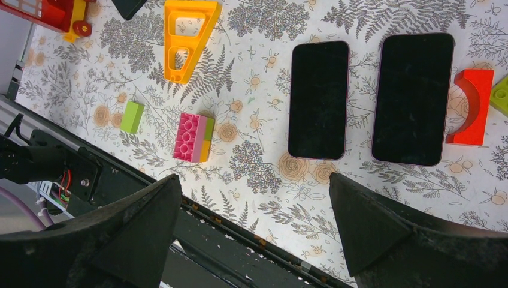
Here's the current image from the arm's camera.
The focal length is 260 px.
(1) What lateral offset do the fingertips have to make up to be aligned with the red arch at pixel (x=473, y=108), in cm? Answer in JSON. Positive means right.
Solution: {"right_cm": 22.7}
